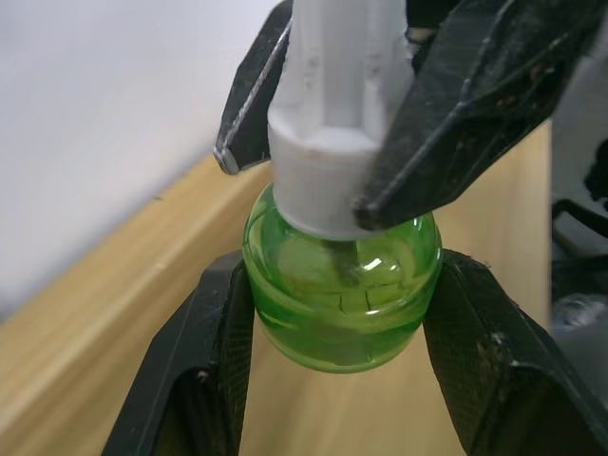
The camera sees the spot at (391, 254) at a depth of 2.7 inches.
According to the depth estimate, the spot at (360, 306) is 2.8 inches from the camera.
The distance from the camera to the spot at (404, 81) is 2.1 inches.
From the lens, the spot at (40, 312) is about 9.0 inches away.
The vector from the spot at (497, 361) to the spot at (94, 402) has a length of 8.3 inches.
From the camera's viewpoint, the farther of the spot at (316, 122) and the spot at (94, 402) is the spot at (94, 402).
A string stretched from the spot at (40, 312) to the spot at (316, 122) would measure 9.9 inches.
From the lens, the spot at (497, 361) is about 2.3 inches away.
